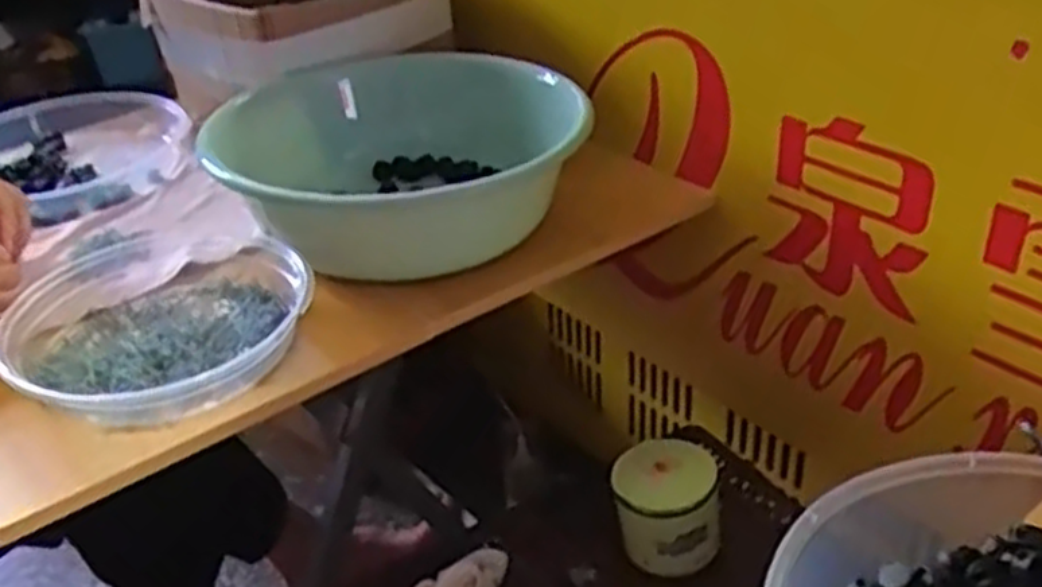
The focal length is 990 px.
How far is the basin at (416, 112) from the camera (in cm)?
93.3
